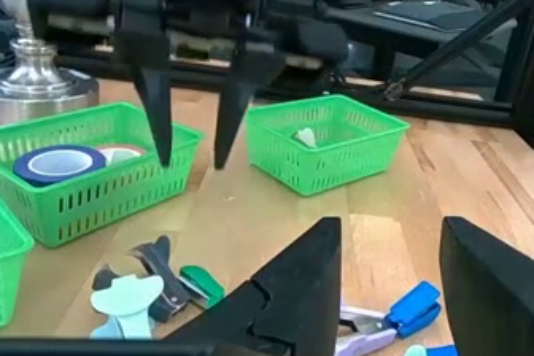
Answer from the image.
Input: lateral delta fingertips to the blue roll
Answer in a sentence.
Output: The horizontal offset in the image from the tool tip to the blue roll is 23.7 cm left.
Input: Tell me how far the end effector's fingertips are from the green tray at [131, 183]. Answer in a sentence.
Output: Distance from the claw tips to the green tray is estimated at 35.5 cm.
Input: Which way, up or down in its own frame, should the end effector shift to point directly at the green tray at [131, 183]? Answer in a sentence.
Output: In the gripper frame, pointing straight at the green tray at [131, 183] requires the gripper to move down.
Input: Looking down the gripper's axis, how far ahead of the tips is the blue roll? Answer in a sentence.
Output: The along-axis distance from the fingertips to the blue roll works out to 27.3 cm.
